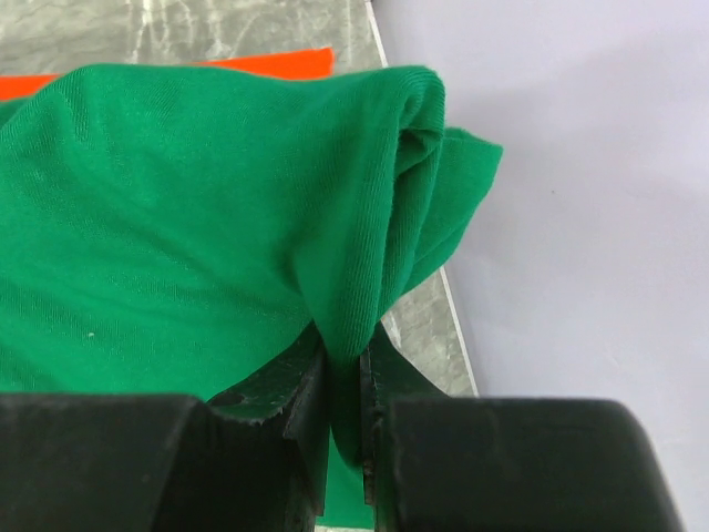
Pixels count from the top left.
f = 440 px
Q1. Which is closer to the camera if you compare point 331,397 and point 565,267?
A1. Point 331,397

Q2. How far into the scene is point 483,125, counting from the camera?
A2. 31.4 centimeters

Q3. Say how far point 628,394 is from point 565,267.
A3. 9.1 centimeters

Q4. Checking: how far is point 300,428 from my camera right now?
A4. 6.7 centimeters

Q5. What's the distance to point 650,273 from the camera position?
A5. 24.3 centimeters

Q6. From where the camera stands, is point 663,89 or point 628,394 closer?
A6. Point 663,89

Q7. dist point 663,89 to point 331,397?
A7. 21.6 centimeters

